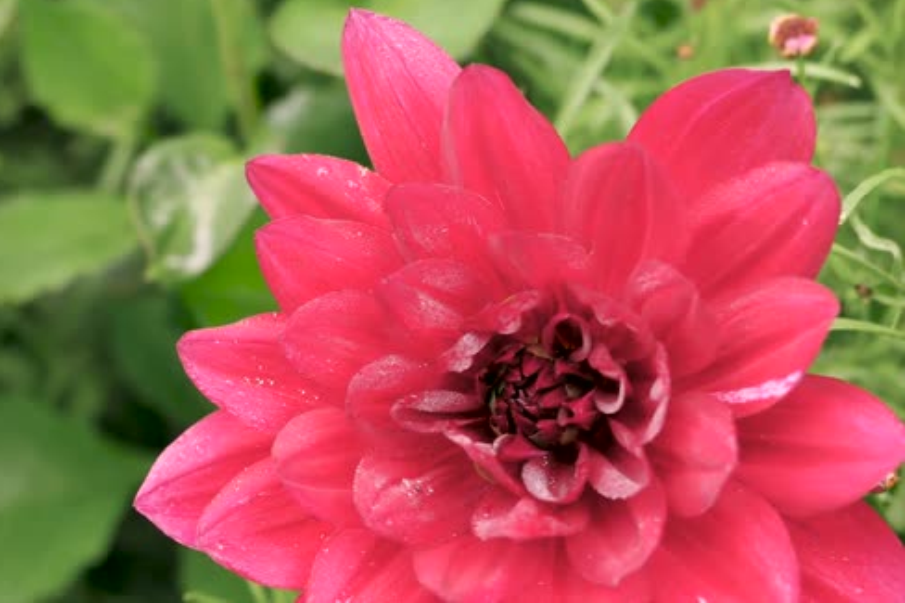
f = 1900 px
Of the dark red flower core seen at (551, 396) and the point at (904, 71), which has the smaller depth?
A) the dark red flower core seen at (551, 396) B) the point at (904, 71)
A) the dark red flower core seen at (551, 396)

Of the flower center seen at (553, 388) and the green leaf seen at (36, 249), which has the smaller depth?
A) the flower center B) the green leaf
A) the flower center

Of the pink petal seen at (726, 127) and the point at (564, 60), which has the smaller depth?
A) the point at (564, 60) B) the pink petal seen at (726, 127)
B) the pink petal seen at (726, 127)

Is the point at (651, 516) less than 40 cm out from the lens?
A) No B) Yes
B) Yes

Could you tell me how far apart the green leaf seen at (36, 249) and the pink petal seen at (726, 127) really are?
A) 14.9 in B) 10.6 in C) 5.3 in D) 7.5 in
D) 7.5 in

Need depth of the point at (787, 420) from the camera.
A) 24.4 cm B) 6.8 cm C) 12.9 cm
A) 24.4 cm

